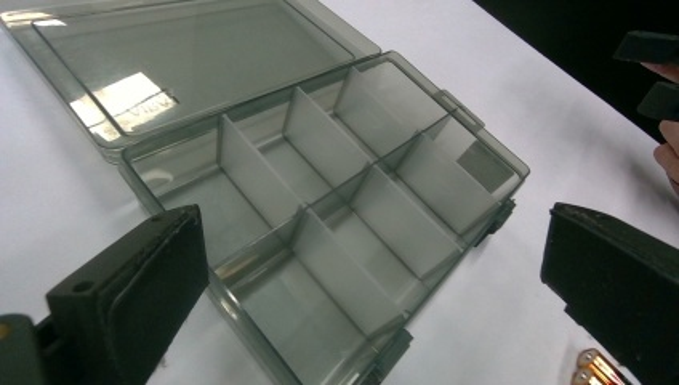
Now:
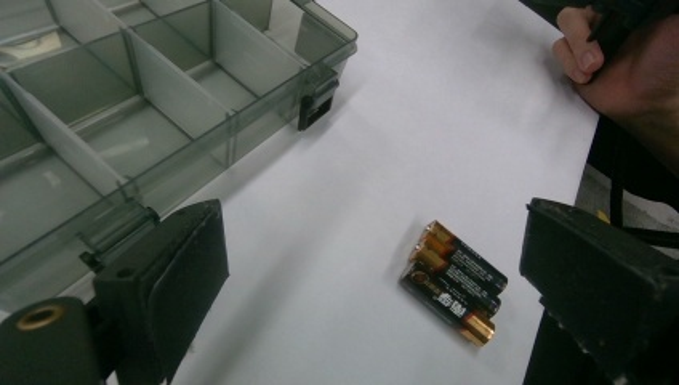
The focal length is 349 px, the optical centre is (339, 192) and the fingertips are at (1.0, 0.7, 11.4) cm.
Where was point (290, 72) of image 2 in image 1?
[486, 208]
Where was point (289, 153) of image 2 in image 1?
[460, 267]
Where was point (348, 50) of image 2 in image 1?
[522, 184]
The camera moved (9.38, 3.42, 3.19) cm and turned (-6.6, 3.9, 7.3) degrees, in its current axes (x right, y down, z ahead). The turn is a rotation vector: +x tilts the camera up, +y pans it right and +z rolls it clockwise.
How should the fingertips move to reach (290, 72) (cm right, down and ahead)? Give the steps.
Same point in image 1: (486, 208)
Lens distortion: small
Corrected for the turn = (486, 208) rotated by (6.6, -3.9, -7.3) degrees = (458, 151)
Disparity in x = 458 − 290 = 168 px
Pixels from centre = 458 − 339 = 119 px
Depth = (focal length × move right − pixels from centre × move ahead) ÷ disparity = (349 × 9.38 − 119 × 3.19) ÷ 168 = (3273.62 − 379.61) ÷ 168 = 2894.01 ÷ 168 = 17.2 cm
Right of the camera = (x − centre x) × depth ÷ focal length = (290 − 339) × 17.2 ÷ 349 = -2.4 cm
Down from the camera = (y − centre y) × depth ÷ focal length = (72 − 192) × 17.2 ÷ 349 = -5.9 cm
From the fingertips = (right, down, depth) − fingertips = (-2.4, -5.9, 17.2) − (1.0, 0.7, 11.4) = (-3.4, -6.6, 5.8) cm
Would the fingertips close on that exact spot? no
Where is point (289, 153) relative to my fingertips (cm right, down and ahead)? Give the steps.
Same point in image 1: (460, 267)
Lens distortion: small
Corrected for the turn = (460, 267) rotated by (6.6, -3.9, -7.3) degrees = (438, 211)
Disparity in x = 438 − 289 = 149 px
Pixels from centre = 438 − 339 = 99 px
Depth = (focal length × move right − pixels from centre × move ahead) ÷ disparity = (349 × 9.38 − 99 × 3.19) ÷ 149 = (3273.62 − 315.81) ÷ 149 = 2957.81 ÷ 149 = 19.9 cm
Right of the camera = (x − centre x) × depth ÷ focal length = (289 − 339) × 19.9 ÷ 349 = -2.9 cm
Down from the camera = (y − centre y) × depth ÷ focal length = (153 − 192) × 19.9 ÷ 349 = -2.2 cm
From the fingertips = (right, down, depth) − fingertips = (-2.9, -2.2, 19.9) − (1.0, 0.7, 11.4) = (-3.9, -2.9, 8.5) cm
Would the fingertips close on that exact spot? no
